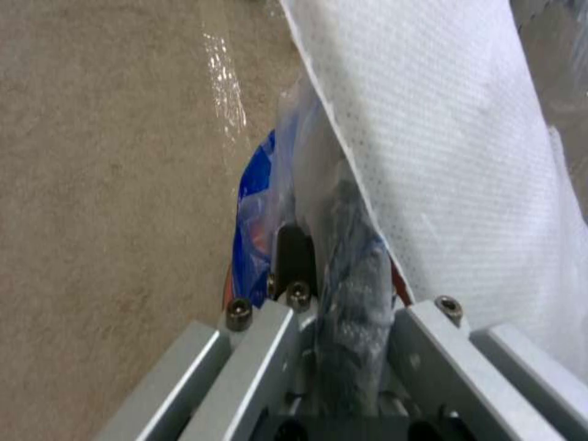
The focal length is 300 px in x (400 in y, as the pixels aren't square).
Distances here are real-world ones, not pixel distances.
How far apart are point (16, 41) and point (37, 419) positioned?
32.6cm

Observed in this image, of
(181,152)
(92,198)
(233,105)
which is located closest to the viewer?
(92,198)

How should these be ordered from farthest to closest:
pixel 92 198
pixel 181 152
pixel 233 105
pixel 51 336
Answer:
pixel 233 105
pixel 181 152
pixel 92 198
pixel 51 336

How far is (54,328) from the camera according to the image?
1.009ft

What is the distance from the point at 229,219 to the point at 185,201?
0.059m

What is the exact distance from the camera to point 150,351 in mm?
334

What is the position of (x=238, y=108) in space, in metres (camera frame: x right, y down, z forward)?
(-0.084, -0.124, 0.447)

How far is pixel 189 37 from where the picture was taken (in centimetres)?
44.6

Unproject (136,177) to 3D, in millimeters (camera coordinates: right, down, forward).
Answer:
(-196, -39, 372)

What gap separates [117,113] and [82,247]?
0.445ft

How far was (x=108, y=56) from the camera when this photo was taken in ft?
1.299

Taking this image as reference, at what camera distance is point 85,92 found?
0.374 m

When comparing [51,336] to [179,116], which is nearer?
[51,336]

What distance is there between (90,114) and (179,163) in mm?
112

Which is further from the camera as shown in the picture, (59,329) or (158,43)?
(158,43)

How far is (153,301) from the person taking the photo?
1.135 feet

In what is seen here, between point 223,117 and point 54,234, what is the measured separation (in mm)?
228

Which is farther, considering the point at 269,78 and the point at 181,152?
the point at 269,78

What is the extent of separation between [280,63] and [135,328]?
362 millimetres

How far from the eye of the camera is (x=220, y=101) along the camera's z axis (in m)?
0.439

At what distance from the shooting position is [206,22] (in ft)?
1.520

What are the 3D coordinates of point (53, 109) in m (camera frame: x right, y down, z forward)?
(-0.289, -0.098, 0.357)

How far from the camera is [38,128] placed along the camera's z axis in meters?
0.346
